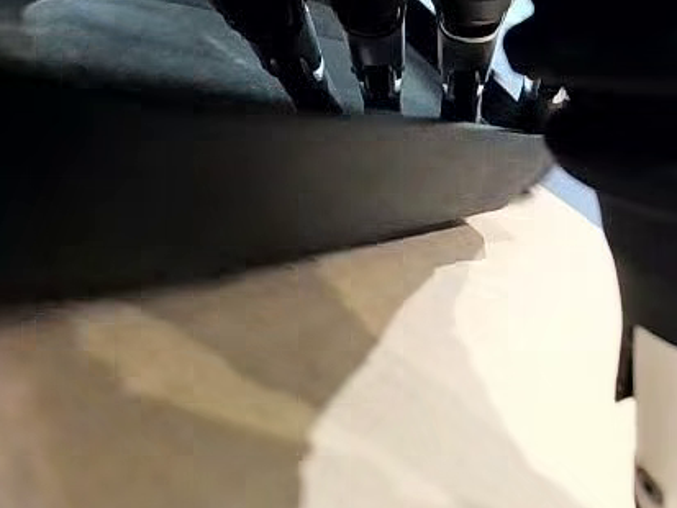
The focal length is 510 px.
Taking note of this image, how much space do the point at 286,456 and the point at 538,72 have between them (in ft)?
0.29

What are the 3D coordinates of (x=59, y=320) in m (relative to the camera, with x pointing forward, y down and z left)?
(0.108, 0.013, 0.052)

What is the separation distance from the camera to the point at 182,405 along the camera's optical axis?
0.350 feet

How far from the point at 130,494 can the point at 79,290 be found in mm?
41

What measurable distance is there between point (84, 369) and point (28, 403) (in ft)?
0.03

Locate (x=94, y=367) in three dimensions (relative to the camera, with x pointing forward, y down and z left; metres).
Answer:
(0.104, 0.021, 0.045)

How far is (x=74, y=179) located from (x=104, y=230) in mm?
16

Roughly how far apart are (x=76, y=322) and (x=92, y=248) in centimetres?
1.8

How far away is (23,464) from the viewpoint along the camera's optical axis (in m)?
0.09

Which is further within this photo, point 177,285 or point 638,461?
point 177,285

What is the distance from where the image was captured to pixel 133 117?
77 millimetres

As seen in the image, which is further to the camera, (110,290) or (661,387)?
(110,290)

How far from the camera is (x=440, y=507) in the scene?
0.384 feet

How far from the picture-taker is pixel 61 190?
0.08 m

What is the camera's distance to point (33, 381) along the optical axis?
98 mm

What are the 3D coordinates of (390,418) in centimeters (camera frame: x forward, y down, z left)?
(12.7, 4.1, -1.3)

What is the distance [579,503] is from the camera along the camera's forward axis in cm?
13.4

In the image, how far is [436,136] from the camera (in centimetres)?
12.9

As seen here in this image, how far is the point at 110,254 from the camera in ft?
0.34

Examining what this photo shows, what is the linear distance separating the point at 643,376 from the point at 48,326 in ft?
0.34

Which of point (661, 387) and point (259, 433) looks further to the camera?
point (259, 433)
